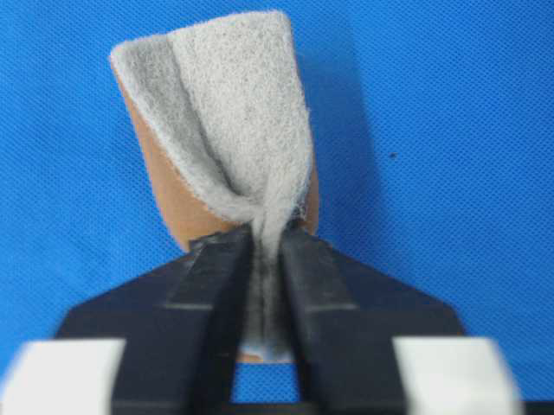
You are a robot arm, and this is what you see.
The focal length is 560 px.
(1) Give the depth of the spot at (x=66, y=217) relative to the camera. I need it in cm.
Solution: About 19.3 cm.
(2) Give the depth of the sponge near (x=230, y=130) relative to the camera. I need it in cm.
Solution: About 16.1 cm.
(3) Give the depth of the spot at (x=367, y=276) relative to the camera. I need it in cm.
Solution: About 9.8 cm.
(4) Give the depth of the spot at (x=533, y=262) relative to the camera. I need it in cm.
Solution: About 19.3 cm.
